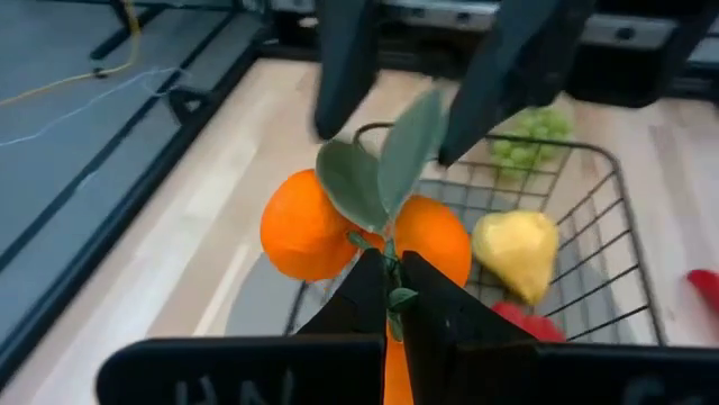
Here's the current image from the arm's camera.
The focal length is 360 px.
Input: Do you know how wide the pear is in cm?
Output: 7.9
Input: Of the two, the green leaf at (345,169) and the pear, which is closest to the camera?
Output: green leaf
